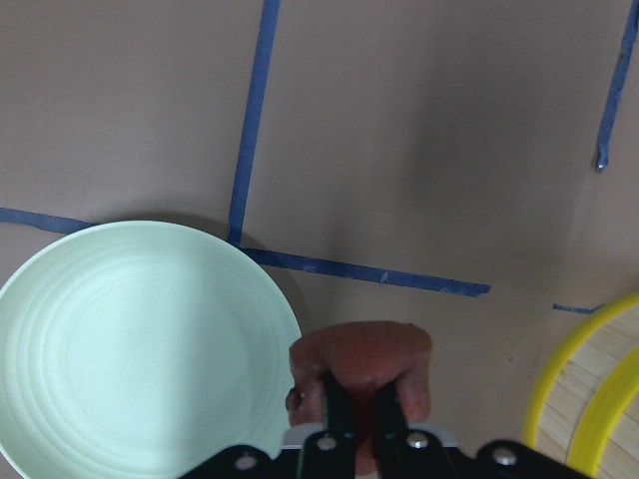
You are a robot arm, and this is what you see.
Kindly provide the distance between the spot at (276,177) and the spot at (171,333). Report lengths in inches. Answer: 4.9 in
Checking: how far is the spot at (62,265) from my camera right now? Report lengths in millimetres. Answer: 285 mm
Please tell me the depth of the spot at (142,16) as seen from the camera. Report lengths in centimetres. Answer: 28.3 cm
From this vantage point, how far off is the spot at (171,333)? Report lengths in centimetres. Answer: 30.8 cm
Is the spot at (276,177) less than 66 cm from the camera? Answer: yep
